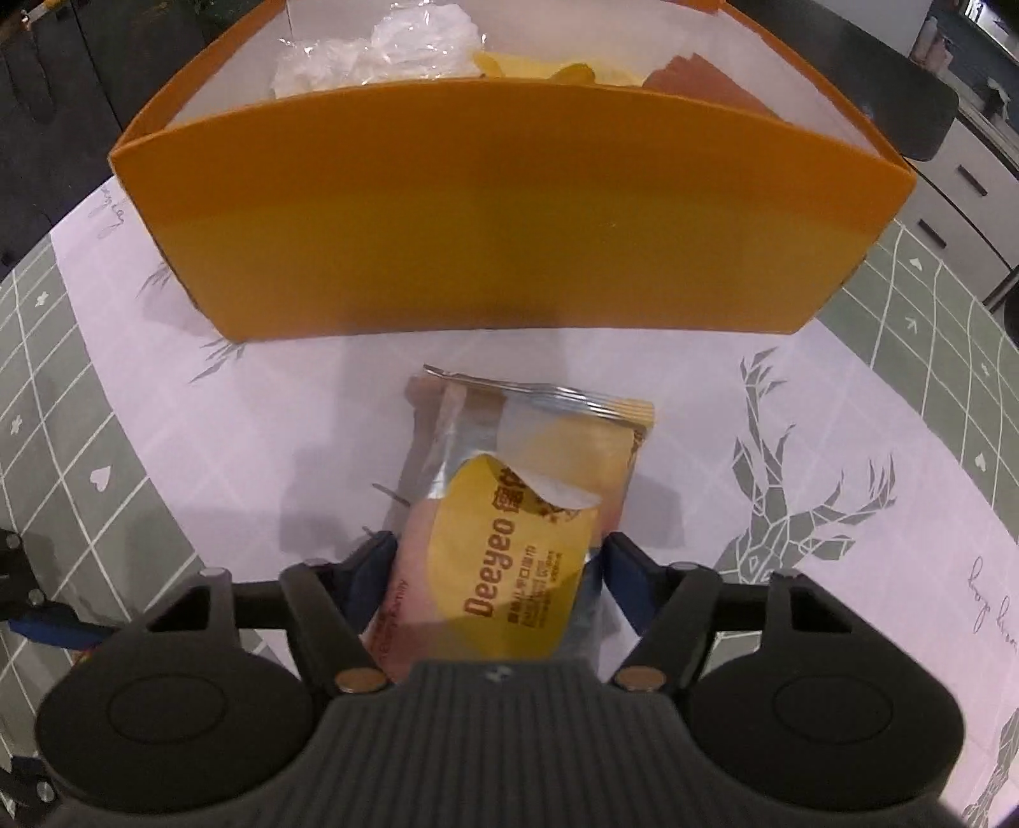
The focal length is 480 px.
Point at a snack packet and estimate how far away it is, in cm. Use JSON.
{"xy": [525, 476], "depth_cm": 13.8}
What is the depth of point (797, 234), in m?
0.15
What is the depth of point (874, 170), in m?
0.12
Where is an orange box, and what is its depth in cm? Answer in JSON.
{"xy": [472, 202], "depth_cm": 14.1}
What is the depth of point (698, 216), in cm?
14.7
